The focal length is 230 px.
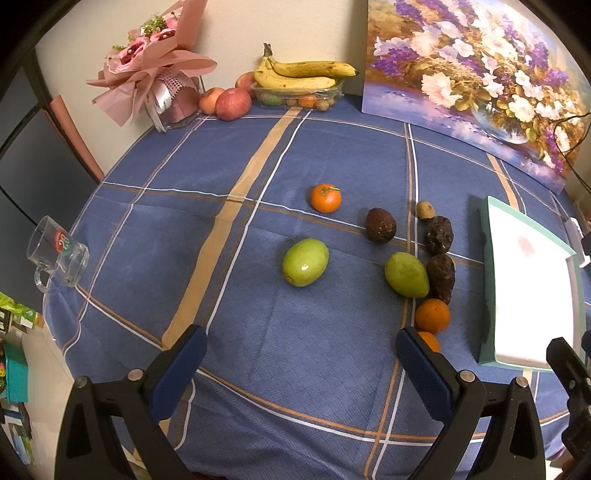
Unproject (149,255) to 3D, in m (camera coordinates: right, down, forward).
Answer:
(-0.199, -0.005, 0.255)

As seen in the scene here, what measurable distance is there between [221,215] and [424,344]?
0.260m

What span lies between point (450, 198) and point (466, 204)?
30 mm

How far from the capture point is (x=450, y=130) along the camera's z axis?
0.326 m

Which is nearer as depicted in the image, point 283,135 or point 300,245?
point 300,245

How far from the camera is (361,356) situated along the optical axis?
0.190 metres

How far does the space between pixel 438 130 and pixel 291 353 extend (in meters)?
0.474

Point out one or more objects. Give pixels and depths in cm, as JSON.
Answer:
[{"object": "loose green fruit", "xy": [305, 266], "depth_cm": 20.5}, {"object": "blue checked tablecloth", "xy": [258, 332], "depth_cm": 20.7}, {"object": "small orange", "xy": [325, 198], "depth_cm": 24.6}]

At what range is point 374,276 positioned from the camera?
0.736ft

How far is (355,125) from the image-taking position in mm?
347

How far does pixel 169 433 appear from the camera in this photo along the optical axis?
0.513 feet

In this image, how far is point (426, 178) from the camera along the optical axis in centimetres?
28.1

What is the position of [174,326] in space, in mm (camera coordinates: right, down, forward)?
(-136, 72, 213)

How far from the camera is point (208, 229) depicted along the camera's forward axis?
0.264m

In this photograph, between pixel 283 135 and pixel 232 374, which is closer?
pixel 232 374

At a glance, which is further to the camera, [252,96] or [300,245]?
[252,96]

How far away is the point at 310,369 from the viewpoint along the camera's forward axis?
0.189 m

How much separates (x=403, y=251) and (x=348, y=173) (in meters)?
0.132
